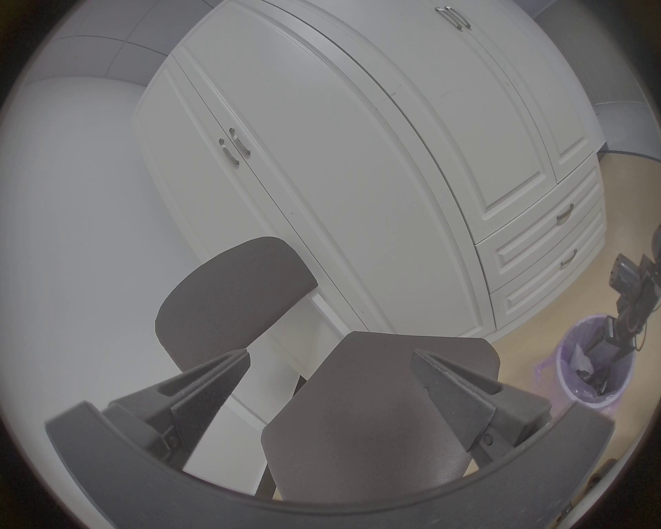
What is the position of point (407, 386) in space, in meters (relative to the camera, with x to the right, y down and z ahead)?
(0.123, 0.193, 0.235)

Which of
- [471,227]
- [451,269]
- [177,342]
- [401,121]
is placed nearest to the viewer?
[177,342]

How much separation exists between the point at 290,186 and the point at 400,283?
402mm

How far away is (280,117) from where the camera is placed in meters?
0.374

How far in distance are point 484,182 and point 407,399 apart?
0.517 metres

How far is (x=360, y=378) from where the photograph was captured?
309 millimetres

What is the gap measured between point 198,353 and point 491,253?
76.3cm

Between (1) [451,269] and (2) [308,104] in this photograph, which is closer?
(2) [308,104]

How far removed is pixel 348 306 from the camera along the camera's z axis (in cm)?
54.0

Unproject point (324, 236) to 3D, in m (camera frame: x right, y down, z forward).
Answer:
(-0.016, -0.077, 0.473)

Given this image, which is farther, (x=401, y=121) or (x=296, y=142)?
(x=296, y=142)

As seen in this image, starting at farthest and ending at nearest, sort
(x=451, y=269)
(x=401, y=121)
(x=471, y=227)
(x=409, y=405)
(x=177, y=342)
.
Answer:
(x=451, y=269)
(x=471, y=227)
(x=401, y=121)
(x=177, y=342)
(x=409, y=405)

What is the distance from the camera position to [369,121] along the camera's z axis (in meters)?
0.348

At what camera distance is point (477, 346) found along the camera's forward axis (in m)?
0.212

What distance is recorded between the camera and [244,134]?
0.403 m

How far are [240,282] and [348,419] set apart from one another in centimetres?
34.7

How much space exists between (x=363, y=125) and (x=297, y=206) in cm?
26.2

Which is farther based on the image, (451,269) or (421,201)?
(451,269)

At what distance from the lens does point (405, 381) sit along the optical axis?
0.246 metres

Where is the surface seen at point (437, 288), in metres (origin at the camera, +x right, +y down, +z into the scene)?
(0.310, 0.067, 0.468)

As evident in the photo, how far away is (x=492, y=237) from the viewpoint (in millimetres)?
383

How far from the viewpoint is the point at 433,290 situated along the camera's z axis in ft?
1.548

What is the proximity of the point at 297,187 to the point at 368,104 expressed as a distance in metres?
0.275
